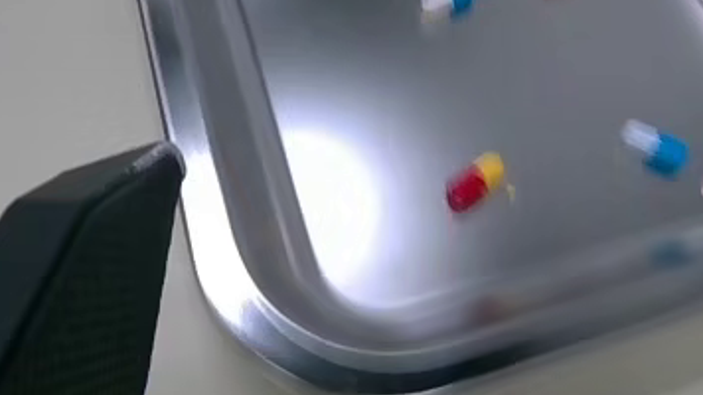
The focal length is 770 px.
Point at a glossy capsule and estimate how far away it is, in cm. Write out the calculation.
Pixel: (478, 178)
Edges: (449, 203), (502, 161)
Size in pixels = √((502 - 449)² + (203 - 161)²) = 68 px
Actual size ≈ 2.0 cm
Distance from the camera = focal length · actual size / size in pixels = 770 · 2.0 / 68 = 22.6 cm
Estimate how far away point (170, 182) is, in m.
0.097
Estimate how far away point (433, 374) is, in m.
0.164
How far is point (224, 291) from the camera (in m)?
0.171
